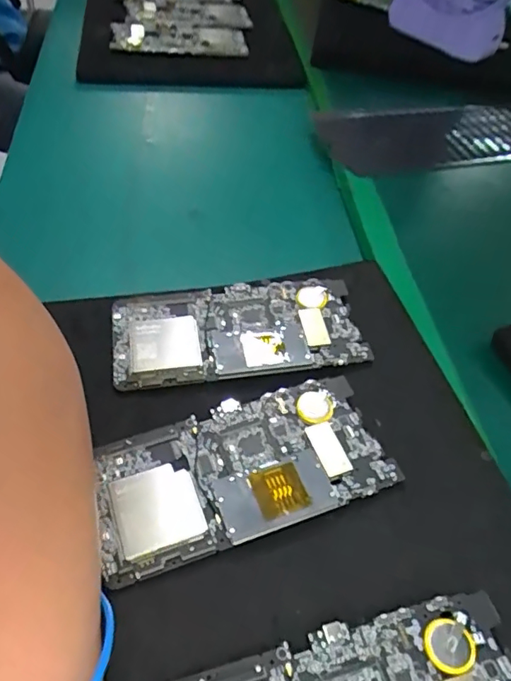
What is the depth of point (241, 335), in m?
0.33
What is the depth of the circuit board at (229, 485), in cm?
27.4
